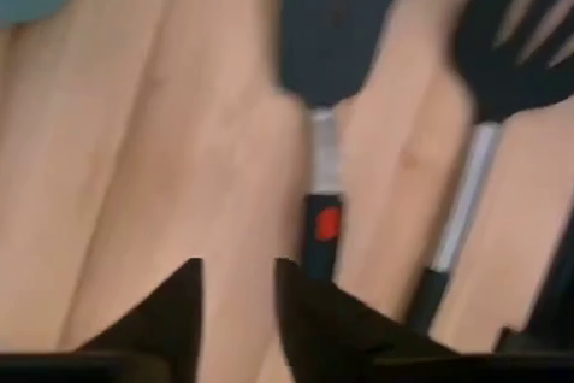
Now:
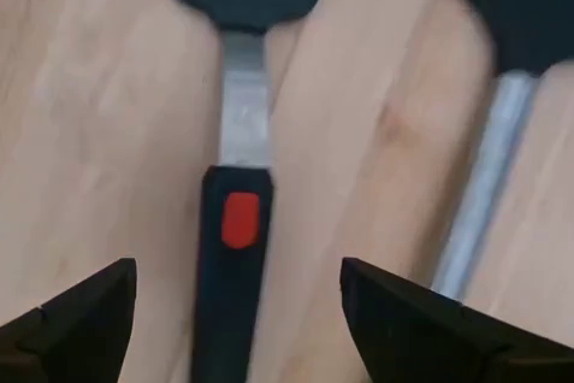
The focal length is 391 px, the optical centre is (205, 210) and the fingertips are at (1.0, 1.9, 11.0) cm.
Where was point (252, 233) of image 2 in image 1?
[333, 232]
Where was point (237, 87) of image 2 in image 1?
[320, 141]
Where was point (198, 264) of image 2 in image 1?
[304, 254]
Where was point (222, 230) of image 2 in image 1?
[315, 232]
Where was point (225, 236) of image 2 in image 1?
[318, 236]
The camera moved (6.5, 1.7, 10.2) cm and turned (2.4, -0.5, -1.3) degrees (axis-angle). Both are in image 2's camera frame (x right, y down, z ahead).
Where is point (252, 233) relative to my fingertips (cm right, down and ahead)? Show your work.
Same point in image 1: (333, 232)
Lens distortion: small
With the camera's turn undone = (333, 232) rotated by (-2.4, 0.5, 1.3) degrees = (337, 252)
Parallax in x = 337 - 252 = 85 px
Pixels from centre = 337 - 205 = 132 px
Depth = (focal length * move right - pixels from centre * move ahead) / parallax = (391 * 6.5 - 132 * 10.2) / 85 = (2541.5 - 1346.4) / 85 = 1195.1 / 85 = 14.1 cm
Right of the camera = (x - centre x) * depth / focal length = (252 - 205) * 14.1 / 391 = 1.7 cm
Down from the camera = (y - centre y) * depth / focal length = (233 - 210) * 14.1 / 391 = 0.8 cm
From the fingertips = (right, down, depth) - fingertips = (1.7, 0.8, 14.1) - (1.0, 1.9, 11.0) = (0.7, -1.1, 3.1) cm
If I closed now, would that point be between the fingertips? no
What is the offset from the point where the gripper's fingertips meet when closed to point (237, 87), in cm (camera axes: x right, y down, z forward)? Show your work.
Same point in image 1: (320, 141)
Lens distortion: small
With the camera's turn undone = (320, 141) rotated by (-2.4, 0.5, 1.3) degrees = (324, 160)
Parallax in x = 324 - 237 = 87 px
Pixels from centre = 324 - 205 = 119 px
Depth = (focal length * move right - pixels from centre * move ahead) / parallax = (391 * 6.5 - 119 * 10.2) / 87 = (2541.5 - 1213.8) / 87 = 1327.7 / 87 = 15.3 cm
Right of the camera = (x - centre x) * depth / focal length = (237 - 205) * 15.3 / 391 = 1.3 cm
Down from the camera = (y - centre y) * depth / focal length = (87 - 210) * 15.3 / 391 = -4.8 cm
From the fingertips = (right, down, depth) - fingertips = (1.3, -4.8, 15.3) - (1.0, 1.9, 11.0) = (0.3, -6.7, 4.3) cm
If I closed now, would that point be between the fingertips? no
